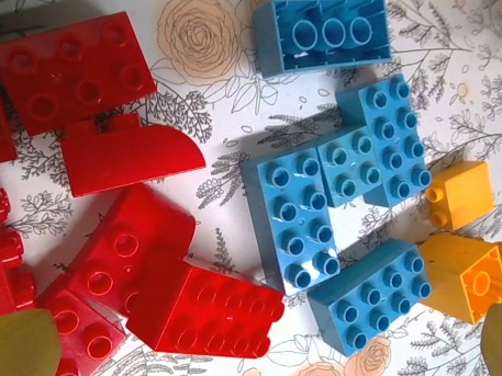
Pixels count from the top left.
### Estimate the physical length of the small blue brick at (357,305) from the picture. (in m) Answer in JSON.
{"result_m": 0.066}

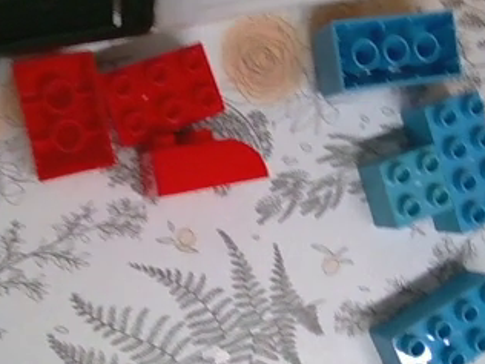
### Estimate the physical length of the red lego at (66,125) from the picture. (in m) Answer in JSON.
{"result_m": 0.048}

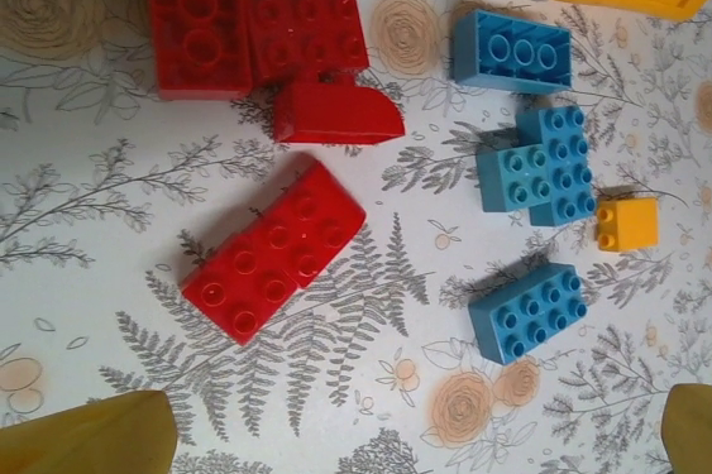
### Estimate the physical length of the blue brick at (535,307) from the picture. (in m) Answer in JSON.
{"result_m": 0.065}

